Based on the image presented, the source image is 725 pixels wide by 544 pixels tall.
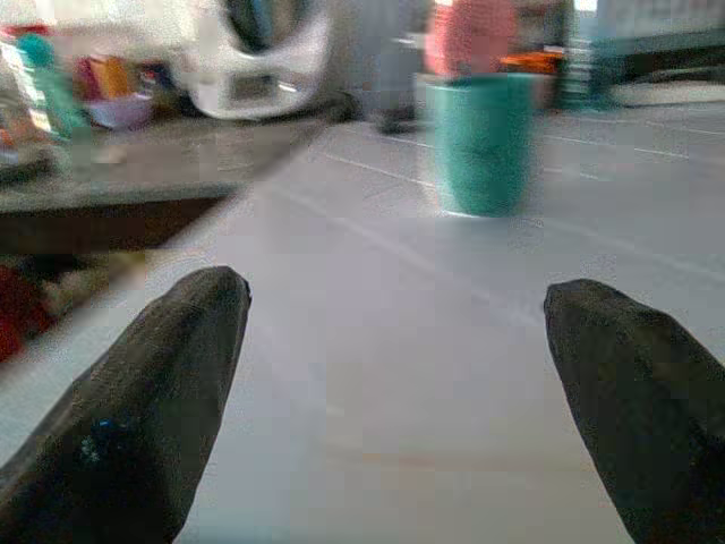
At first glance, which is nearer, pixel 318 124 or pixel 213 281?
pixel 213 281

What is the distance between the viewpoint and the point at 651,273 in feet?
0.84

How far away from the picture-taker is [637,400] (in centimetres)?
6.9

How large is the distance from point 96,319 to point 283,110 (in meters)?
0.67

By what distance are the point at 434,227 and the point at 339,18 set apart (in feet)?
2.44

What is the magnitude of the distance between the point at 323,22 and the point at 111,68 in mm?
565

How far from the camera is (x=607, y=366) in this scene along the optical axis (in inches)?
3.04

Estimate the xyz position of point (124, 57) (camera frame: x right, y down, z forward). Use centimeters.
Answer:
(-57.9, -51.0, 111.5)

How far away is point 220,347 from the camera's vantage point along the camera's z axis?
8.5 cm

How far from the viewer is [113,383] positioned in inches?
2.41

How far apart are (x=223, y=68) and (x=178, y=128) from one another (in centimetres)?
15.7

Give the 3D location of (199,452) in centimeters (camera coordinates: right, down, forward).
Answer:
(-2.7, 3.1, 7.6)

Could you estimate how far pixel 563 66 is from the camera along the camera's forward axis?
65.4 centimetres

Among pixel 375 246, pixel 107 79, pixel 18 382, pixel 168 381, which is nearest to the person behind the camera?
pixel 168 381

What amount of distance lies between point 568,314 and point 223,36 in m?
1.01

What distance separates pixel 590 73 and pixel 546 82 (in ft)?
0.19

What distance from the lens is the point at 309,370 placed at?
21.4 cm

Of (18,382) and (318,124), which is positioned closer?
(18,382)

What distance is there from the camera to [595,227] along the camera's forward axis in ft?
1.03

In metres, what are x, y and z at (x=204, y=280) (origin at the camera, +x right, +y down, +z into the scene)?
(-0.030, 0.003, 0.088)

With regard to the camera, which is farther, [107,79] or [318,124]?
[107,79]

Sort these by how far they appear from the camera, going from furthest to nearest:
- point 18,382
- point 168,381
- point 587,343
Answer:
point 18,382
point 587,343
point 168,381

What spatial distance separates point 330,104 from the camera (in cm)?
96.4
